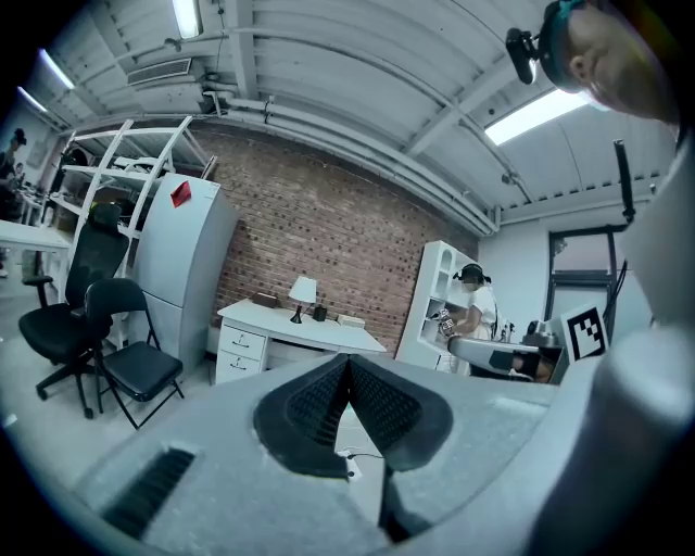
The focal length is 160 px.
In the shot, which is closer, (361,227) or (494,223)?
(361,227)

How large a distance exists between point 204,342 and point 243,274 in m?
0.80

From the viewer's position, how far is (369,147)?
59.30 inches

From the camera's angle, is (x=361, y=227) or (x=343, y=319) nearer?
(x=343, y=319)

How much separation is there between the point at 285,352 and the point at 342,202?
1.68 metres

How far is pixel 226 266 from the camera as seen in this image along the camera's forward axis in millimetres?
1406

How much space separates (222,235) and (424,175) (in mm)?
2122

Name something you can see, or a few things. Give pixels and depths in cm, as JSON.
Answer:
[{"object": "table", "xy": [278, 315], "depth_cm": 130.0}]

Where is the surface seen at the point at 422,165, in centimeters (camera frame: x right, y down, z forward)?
(102.7, -148.9, 188.0)

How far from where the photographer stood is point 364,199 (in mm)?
1823

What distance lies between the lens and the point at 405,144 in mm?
1659

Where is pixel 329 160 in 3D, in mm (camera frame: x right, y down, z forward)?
(-212, -1351, 1699)

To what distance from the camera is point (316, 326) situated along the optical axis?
134.5 cm

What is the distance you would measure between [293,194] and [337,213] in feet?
1.66

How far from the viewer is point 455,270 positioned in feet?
6.35

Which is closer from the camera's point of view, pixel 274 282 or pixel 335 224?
pixel 274 282

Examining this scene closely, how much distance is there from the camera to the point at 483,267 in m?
2.37

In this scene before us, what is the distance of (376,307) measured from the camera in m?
1.87
